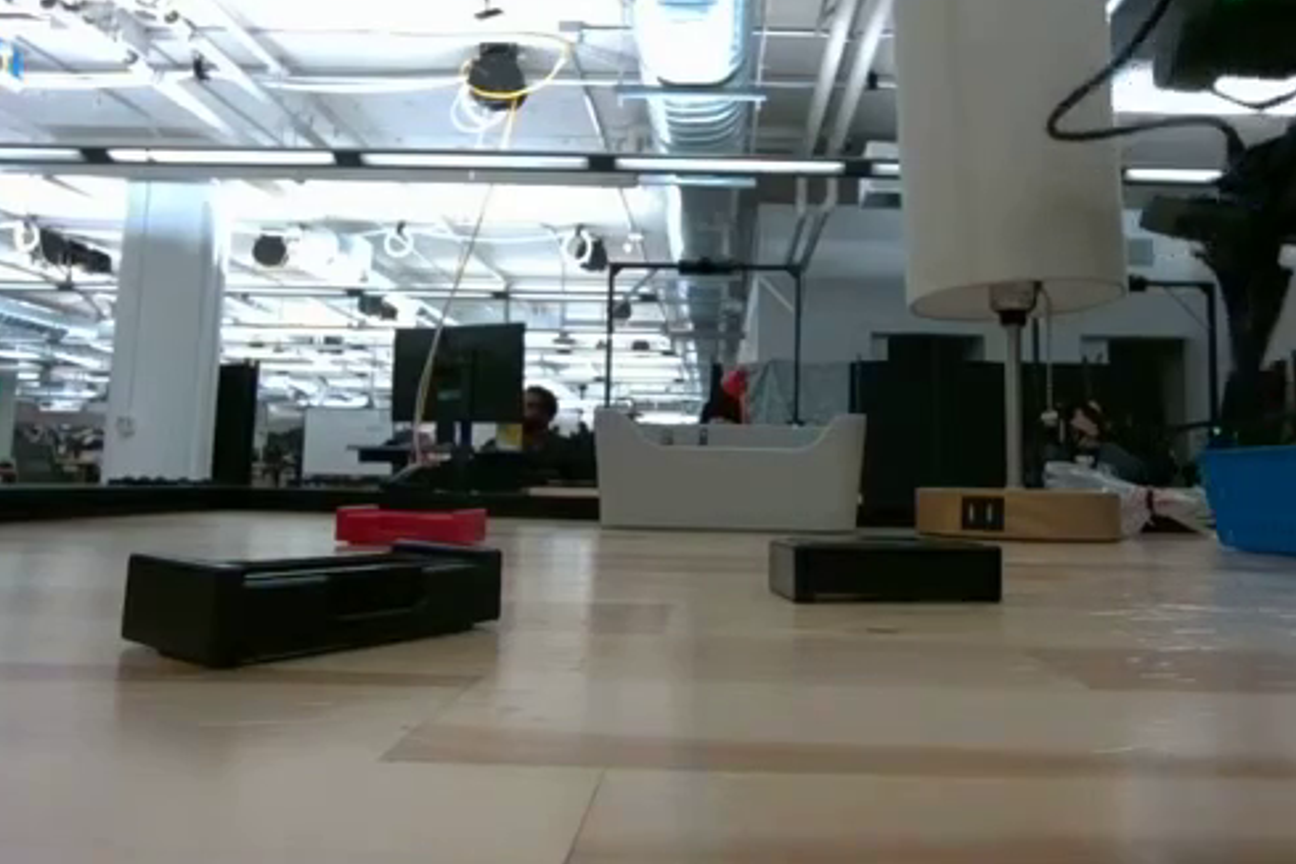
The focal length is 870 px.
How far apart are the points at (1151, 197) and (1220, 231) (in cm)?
4.6
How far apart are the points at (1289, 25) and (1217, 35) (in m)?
0.03
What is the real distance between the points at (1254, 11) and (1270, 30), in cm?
1.2
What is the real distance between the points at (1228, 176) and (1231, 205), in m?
0.07
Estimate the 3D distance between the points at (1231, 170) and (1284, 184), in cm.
2.9
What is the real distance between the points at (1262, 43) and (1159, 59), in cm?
5.1
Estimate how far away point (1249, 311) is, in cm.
44.3
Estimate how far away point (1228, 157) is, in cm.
48.6
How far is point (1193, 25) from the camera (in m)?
0.41
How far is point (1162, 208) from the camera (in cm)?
44.0
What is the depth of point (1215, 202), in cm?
42.5
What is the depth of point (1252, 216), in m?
0.42
